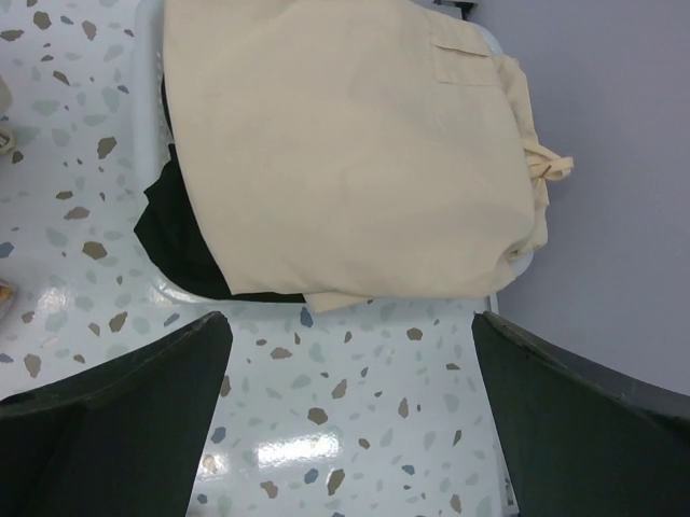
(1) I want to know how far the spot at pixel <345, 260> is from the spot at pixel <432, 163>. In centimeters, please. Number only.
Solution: 10.9
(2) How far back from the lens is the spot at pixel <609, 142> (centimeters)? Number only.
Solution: 38.6
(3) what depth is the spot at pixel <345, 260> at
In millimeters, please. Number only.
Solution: 288
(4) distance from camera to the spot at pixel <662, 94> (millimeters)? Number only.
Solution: 339
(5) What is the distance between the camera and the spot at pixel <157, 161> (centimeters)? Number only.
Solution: 32.2
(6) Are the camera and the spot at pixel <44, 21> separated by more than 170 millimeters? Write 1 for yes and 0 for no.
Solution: 1
